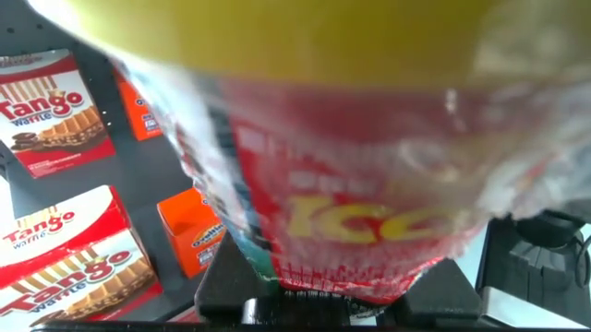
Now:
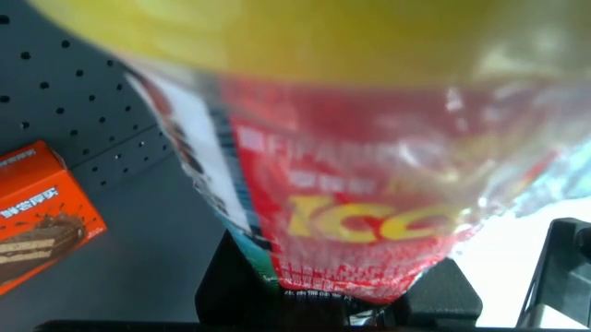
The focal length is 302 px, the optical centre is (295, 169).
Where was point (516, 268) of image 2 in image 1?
hidden
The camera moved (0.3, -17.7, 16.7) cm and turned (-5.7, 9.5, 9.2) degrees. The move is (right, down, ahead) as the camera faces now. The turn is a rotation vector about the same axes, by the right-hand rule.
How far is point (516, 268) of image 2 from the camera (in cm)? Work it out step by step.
Match in image 1: hidden, so can't triangulate
Depth ≈ 53.1 cm
